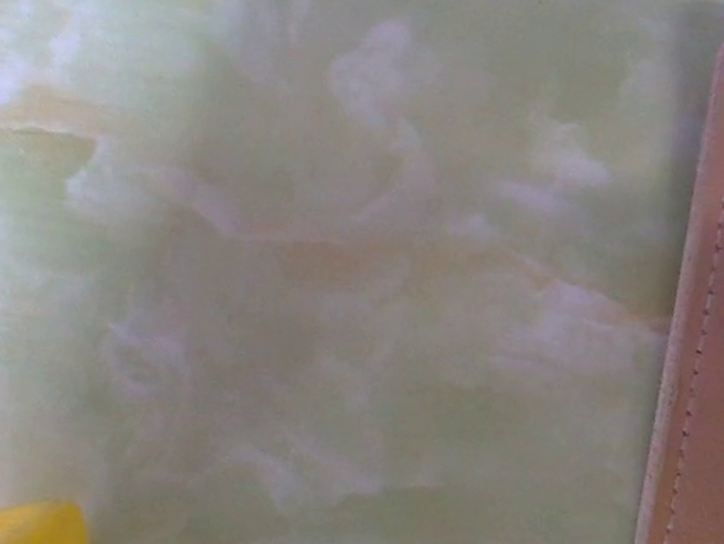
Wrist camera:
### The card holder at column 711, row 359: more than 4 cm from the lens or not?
Yes.

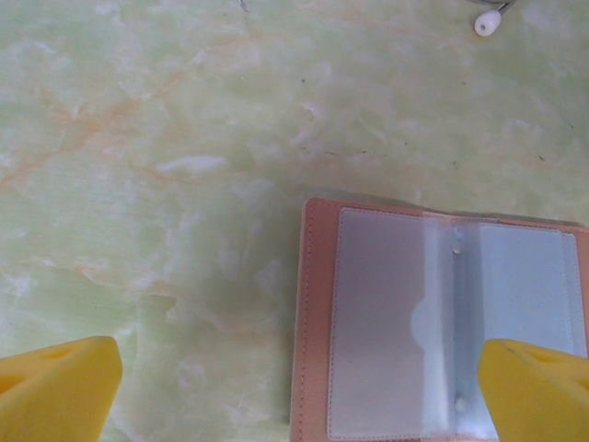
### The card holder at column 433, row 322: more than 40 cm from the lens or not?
No.

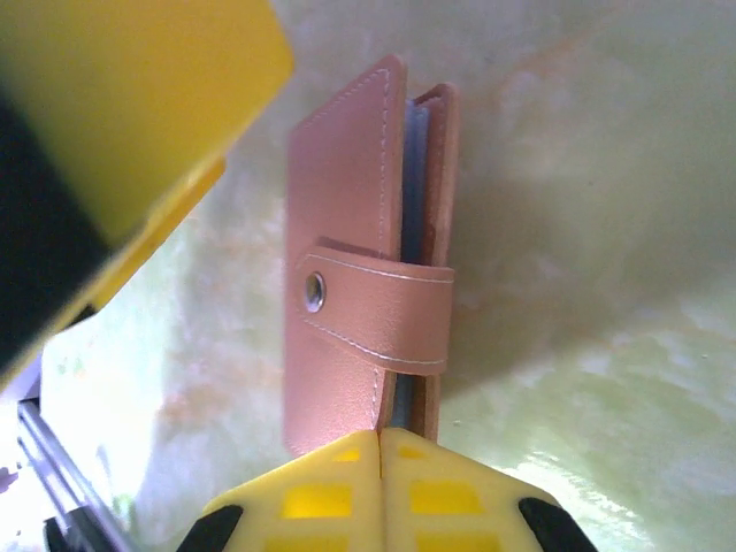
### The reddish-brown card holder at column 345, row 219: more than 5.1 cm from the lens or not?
Yes.

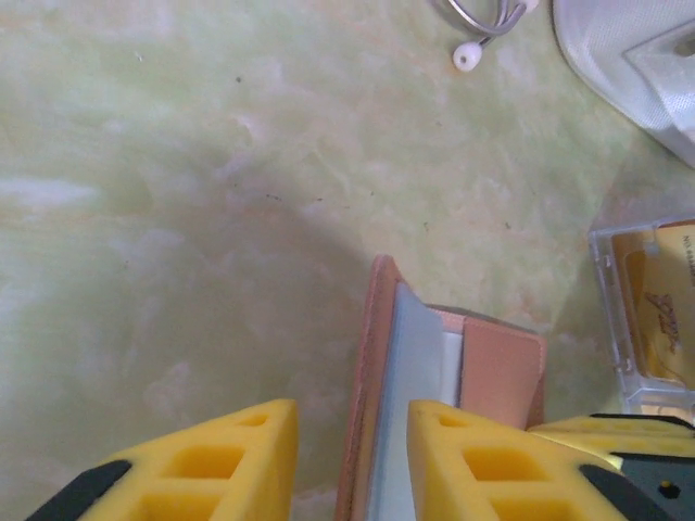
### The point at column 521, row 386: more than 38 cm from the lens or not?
No.

